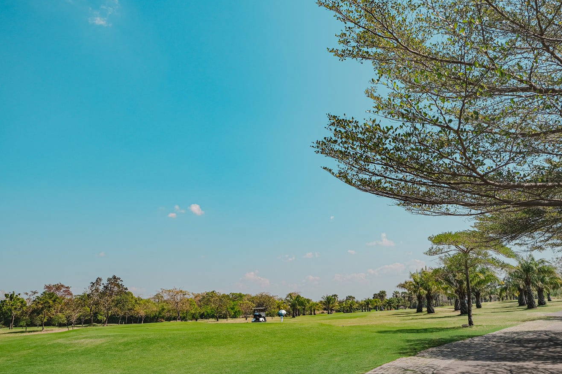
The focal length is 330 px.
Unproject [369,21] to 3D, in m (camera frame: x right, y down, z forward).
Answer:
(2.06, -3.82, 7.51)

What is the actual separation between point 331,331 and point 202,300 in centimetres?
5884

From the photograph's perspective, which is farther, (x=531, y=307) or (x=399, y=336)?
(x=531, y=307)

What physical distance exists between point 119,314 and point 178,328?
3909 centimetres

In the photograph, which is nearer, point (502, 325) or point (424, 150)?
point (424, 150)

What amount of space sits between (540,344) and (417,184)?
28.7 ft

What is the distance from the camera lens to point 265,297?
7099 centimetres

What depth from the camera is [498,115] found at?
6.81 m

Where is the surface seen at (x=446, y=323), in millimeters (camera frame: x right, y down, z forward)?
(12734, 10472, 25065)

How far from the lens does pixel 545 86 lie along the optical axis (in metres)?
6.59

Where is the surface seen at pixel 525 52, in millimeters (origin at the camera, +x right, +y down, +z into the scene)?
(5287, -2916, 6862)

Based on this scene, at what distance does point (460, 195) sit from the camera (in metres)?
8.08

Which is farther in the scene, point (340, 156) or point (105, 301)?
point (105, 301)

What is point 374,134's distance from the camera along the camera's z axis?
7274mm

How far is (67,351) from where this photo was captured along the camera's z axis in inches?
630

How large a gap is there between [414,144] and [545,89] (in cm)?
270

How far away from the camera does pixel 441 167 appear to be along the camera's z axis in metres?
7.13

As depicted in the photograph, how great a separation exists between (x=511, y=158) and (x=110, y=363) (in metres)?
15.2

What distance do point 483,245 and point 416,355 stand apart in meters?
5.71

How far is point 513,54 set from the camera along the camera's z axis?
6926mm

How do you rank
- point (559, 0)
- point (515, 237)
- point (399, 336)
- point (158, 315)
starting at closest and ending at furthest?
point (559, 0) < point (515, 237) < point (399, 336) < point (158, 315)

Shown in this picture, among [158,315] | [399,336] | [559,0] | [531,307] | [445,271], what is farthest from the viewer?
[158,315]

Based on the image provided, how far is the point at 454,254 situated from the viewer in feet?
69.6
